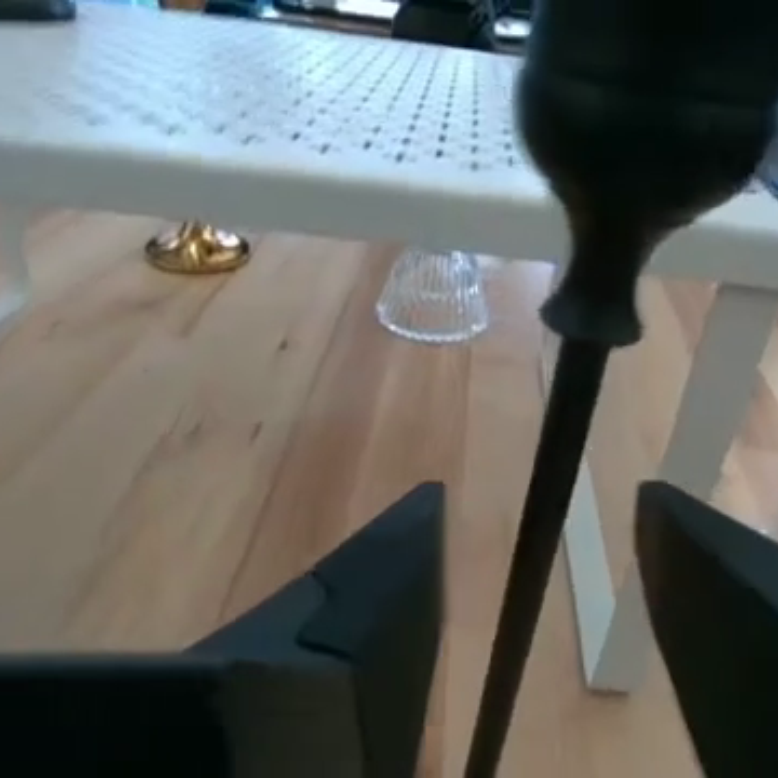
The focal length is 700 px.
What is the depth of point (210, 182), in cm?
13.7
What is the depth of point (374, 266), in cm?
55.7
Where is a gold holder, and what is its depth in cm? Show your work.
Location: (197, 249)
Edges: (145, 247), (249, 247)
Size in the image = 249 - 145 = 104 px
Real size ≈ 7.4 cm
Distance from the camera = focal length * real size / size in the image = 700 * 7.4 / 104 = 49.8 cm
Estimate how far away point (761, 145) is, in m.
0.060
